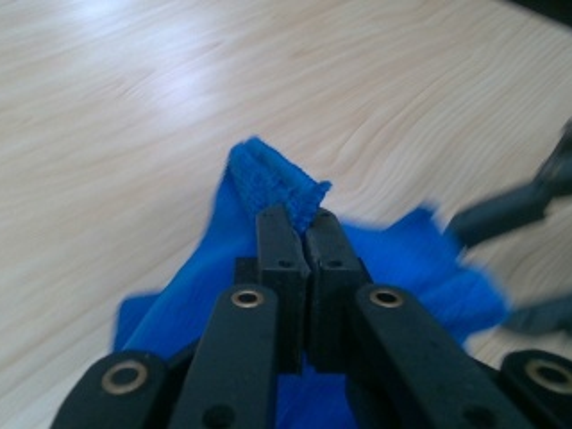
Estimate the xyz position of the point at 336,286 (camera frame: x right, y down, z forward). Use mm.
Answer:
(10, 15, 79)

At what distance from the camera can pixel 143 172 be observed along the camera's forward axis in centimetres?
23.9

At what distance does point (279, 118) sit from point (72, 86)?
15.8cm

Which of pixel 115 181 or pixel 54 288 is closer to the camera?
pixel 54 288

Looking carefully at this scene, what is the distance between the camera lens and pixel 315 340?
0.08m

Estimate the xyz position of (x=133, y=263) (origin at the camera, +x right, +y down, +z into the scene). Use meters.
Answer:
(-0.082, 0.026, 0.201)

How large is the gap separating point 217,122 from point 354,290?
0.22 metres

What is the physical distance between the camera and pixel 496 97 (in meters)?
0.34

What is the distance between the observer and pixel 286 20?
37.4 centimetres

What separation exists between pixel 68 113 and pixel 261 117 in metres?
0.14

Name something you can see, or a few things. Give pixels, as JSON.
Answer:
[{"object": "blue cloth", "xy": [267, 176]}]

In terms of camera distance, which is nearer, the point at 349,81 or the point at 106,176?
the point at 106,176

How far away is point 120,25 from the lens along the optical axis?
33.3 centimetres

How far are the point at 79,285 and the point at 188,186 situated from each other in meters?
0.08

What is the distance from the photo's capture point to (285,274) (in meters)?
0.08

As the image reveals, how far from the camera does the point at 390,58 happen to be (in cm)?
35.7

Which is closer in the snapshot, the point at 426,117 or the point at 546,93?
the point at 426,117

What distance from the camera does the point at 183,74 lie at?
303 mm
